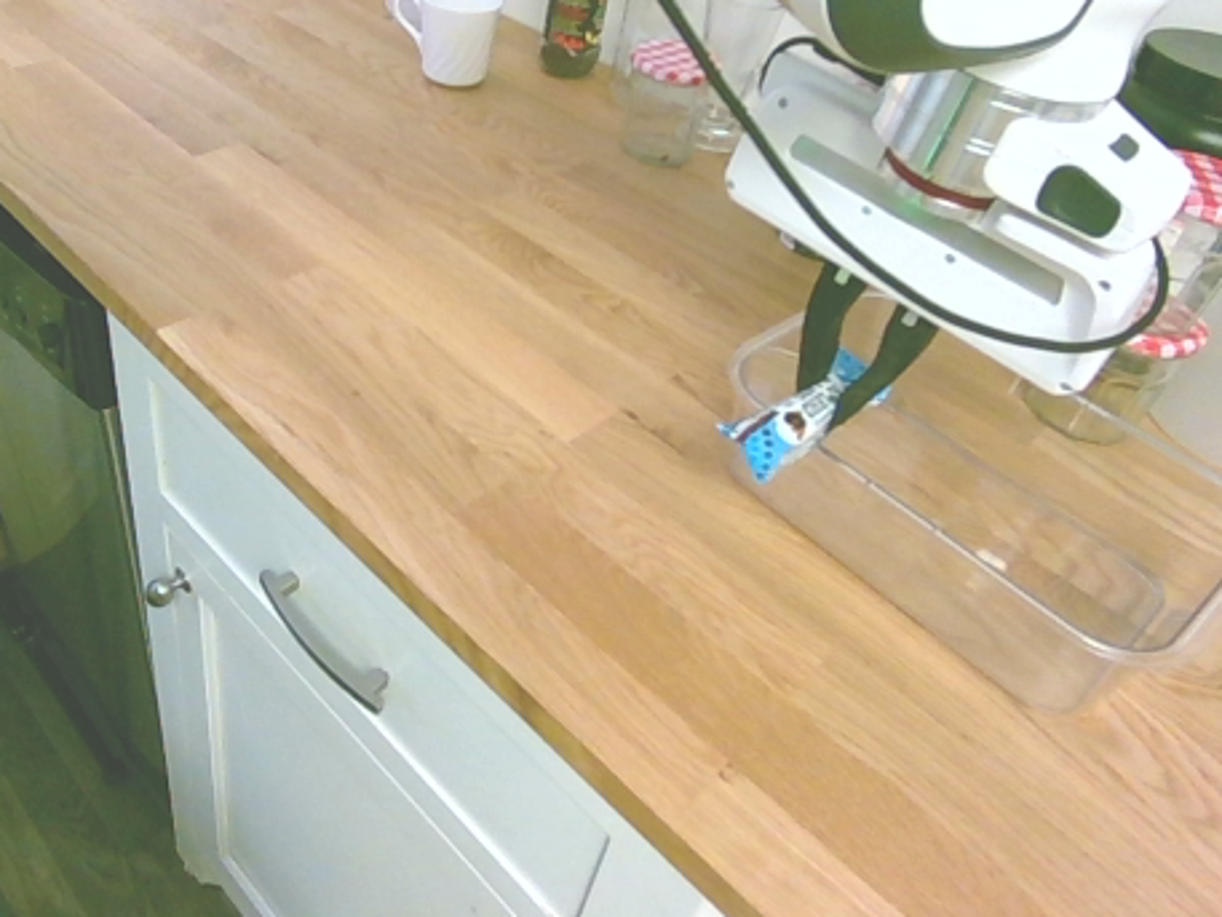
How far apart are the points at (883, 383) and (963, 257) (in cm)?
8.7
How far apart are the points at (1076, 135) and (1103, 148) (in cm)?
1.3
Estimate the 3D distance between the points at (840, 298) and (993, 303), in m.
0.079
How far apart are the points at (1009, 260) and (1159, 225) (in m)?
0.063
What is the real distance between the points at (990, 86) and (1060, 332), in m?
0.118
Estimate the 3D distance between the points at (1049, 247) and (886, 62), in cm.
13.2
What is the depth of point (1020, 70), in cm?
41.0
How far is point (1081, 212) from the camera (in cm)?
42.0
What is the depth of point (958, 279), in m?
0.482
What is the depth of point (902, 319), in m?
0.518
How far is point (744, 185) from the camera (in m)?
0.548
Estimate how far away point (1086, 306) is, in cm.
44.4
